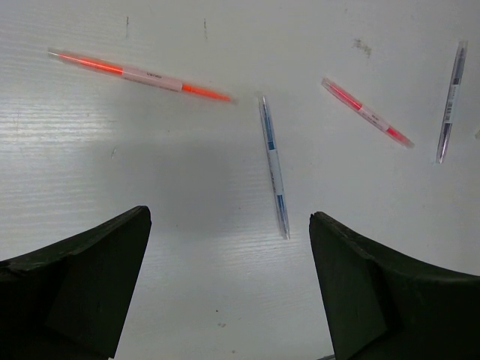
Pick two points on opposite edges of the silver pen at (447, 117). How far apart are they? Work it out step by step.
Actual size ≈ 15.4 cm
Edge pixels: (439, 162), (463, 41)
Size in pixels = √((463 − 439)² + (162 − 41)²) = 123 px
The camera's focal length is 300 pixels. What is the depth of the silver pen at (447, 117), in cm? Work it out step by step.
Distance from the camera = focal length × actual size ÷ size in pixels = 300 × 15.4 ÷ 123 = 37.6 cm
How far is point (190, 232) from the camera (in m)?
0.285
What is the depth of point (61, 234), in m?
0.244
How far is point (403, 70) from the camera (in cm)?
34.1
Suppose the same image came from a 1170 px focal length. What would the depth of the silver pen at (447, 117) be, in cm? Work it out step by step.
Distance from the camera = focal length × actual size ÷ size in pixels = 1170 × 15.4 ÷ 123 = 146.5 cm
